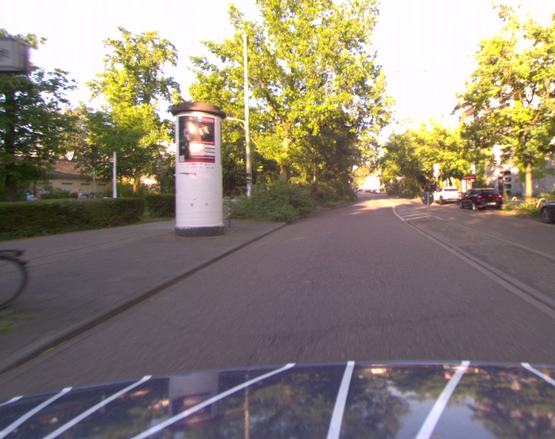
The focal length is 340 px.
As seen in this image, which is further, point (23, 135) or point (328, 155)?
point (328, 155)

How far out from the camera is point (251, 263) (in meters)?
8.39

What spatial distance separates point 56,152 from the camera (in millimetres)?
23145

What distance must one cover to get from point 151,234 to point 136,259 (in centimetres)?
430

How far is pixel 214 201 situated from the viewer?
11.5 m

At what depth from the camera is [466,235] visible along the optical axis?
1001 cm

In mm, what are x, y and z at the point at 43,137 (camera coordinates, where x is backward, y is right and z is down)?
(-21650, -12334, -4598)

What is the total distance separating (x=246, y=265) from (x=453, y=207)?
807 inches

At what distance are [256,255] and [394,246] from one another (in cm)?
372

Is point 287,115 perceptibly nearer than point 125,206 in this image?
No

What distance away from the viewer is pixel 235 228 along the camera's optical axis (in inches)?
576

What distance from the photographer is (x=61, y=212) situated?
42.5 feet

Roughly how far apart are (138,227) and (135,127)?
522cm

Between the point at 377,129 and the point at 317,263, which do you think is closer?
the point at 317,263

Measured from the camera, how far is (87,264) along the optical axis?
8.48m

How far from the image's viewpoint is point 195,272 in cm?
752

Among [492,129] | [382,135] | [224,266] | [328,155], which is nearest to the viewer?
[224,266]

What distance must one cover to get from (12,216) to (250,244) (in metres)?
6.83

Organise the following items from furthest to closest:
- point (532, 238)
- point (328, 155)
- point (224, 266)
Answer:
point (328, 155)
point (532, 238)
point (224, 266)

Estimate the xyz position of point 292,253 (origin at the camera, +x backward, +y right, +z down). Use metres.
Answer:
(-9.29, 0.51, 0.90)

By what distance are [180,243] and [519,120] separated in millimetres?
14806

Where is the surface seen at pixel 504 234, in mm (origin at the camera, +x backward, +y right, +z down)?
(-10046, 7596, 551)

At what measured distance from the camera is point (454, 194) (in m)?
26.1
